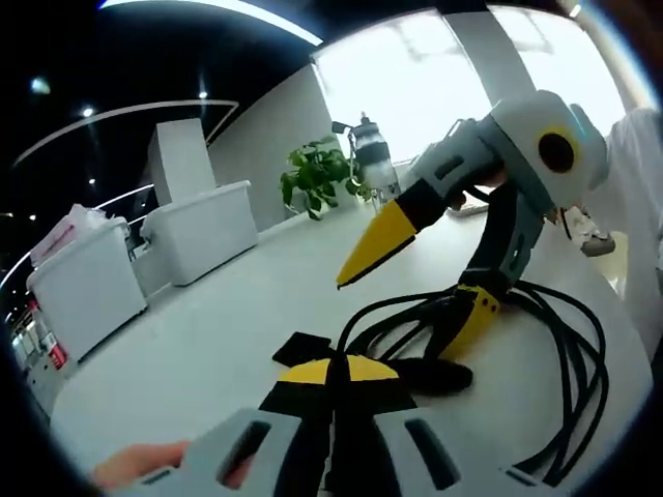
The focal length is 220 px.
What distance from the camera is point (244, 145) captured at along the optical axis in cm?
304.6

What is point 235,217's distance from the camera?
2.185 ft

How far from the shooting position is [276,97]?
2453 millimetres

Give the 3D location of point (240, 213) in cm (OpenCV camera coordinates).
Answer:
(-33.8, -13.2, 68.5)

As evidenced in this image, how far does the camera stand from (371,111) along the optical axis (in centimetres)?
199.6

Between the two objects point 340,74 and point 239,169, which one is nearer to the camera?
point 340,74

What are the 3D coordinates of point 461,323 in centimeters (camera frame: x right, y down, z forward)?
(6.7, 3.9, 10.3)

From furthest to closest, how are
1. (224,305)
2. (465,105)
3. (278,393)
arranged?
(465,105), (224,305), (278,393)

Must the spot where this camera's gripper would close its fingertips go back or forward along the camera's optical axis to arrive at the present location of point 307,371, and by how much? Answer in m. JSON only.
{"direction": "back", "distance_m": 0.035}

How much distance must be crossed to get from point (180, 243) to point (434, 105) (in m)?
2.282

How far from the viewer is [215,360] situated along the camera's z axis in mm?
172

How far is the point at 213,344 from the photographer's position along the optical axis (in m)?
0.203

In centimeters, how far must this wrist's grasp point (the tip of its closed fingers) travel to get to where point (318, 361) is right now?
2.7

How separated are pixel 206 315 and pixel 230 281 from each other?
147mm

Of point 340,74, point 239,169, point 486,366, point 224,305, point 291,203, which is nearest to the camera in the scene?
point 486,366

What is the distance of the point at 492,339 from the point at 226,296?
38.0 centimetres

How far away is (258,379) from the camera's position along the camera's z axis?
0.459 ft

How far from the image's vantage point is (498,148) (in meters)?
0.098

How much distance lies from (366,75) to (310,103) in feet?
2.668

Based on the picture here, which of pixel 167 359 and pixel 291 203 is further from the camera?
pixel 291 203

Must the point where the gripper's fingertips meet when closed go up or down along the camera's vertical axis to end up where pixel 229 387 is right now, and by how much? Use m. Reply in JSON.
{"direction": "down", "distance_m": 0.057}

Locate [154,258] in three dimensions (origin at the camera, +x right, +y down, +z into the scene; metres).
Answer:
(-0.636, 0.019, 0.553)

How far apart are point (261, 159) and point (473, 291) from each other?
3464mm

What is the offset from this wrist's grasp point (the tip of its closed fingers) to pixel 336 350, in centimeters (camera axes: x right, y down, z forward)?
(0.0, 1.7, 1.6)

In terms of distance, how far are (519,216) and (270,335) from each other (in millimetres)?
229

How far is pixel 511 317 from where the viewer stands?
4.50 inches

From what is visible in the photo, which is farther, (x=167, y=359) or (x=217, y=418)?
(x=167, y=359)
